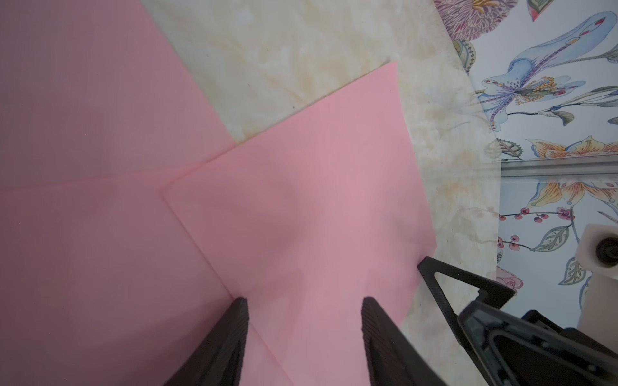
Operator: With 1.8 centimeters more along my pointing direction, would I still be short of the pink paper @ (303, 215)? Answer in JSON.
Robot: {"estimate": true}
Operator: Give the distance from the end effector fingertips to the sheet @ (114, 298). Measure in cm. Answer in JSON.
Robot: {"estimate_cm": 6.9}
Operator: Move the jaws to point at the pink paper @ (303, 215): how far each way in cm? Answer in JSON. Positive means right and up.
Robot: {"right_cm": -0.1, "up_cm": 2.2}
